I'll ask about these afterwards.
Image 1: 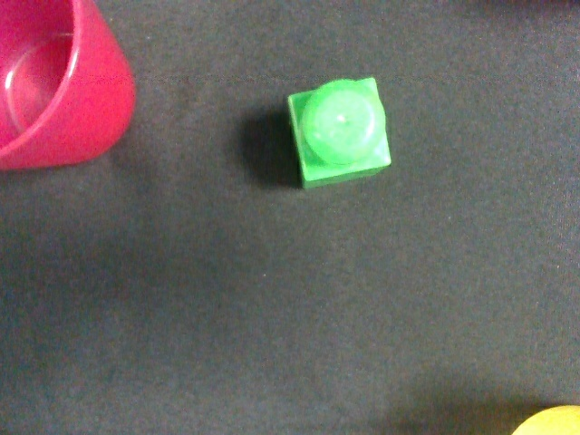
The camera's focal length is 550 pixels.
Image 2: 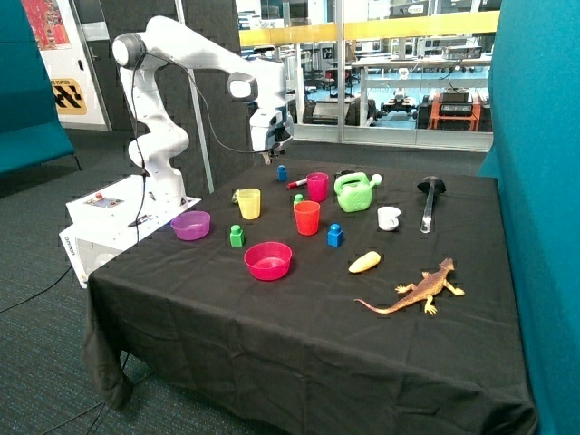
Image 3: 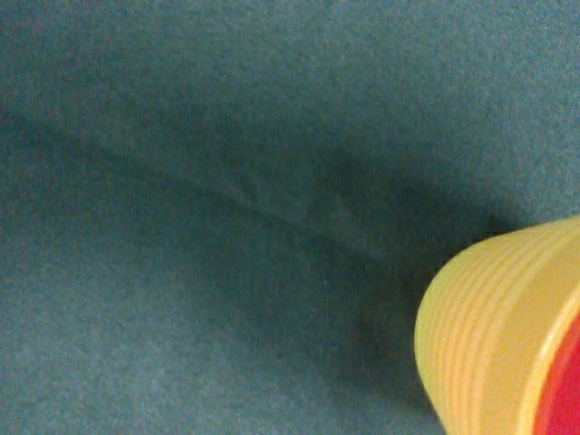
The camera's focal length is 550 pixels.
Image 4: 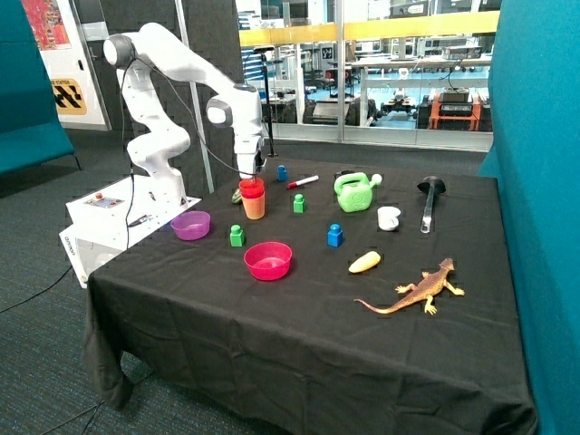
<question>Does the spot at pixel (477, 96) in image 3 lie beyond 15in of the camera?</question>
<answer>No.</answer>
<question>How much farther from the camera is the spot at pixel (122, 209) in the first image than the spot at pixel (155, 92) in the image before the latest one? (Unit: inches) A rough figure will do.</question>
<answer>3in.</answer>
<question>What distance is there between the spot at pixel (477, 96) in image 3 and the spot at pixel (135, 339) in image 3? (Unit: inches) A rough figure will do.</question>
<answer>5in.</answer>
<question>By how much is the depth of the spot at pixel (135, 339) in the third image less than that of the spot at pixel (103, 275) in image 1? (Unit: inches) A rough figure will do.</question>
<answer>3in.</answer>
